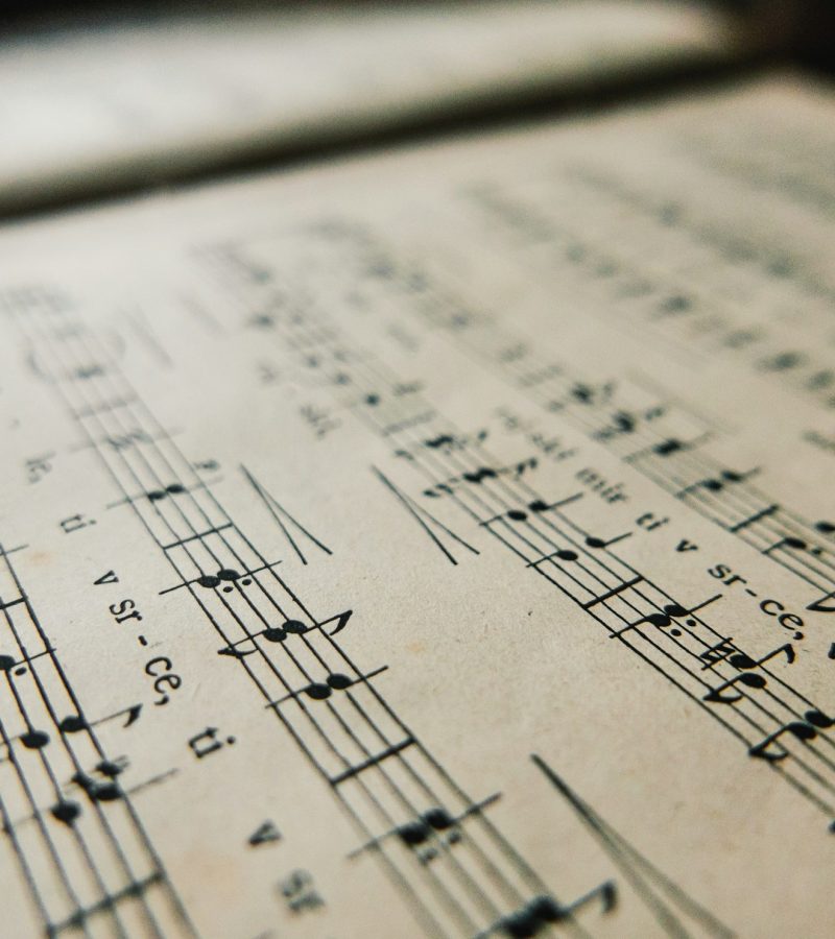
The spot at pixel (546, 587) or the music notation symbol seen at (429, 828): which one is nearer the camera? Answer in a sentence.

The closer one is the music notation symbol seen at (429, 828).

Let me know the depth of the spot at pixel (607, 467). Report lengths in centimeters. Tell me briefly.

Depth: 13.7 cm.

In terms of distance to the camera, which is greater: the spot at pixel (332, 797) or the spot at pixel (781, 526)? Answer in a sentence.

The spot at pixel (781, 526) is further away.

Work out how far the musical note seen at (746, 674) is from the camera's viewpoint. Report lengths in centimeters. Tell me briefly.

Estimated at 11.1 cm.

